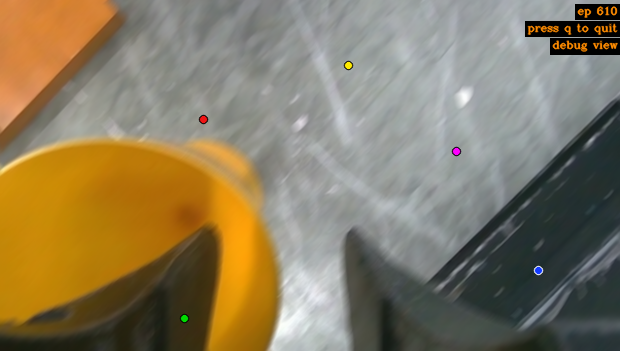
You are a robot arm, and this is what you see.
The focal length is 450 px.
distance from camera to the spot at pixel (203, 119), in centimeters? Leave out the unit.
27.1

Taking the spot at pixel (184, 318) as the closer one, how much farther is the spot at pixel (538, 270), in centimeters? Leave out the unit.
18.4

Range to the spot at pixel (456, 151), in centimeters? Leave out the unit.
28.9

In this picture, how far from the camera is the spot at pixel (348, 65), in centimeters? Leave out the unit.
27.8

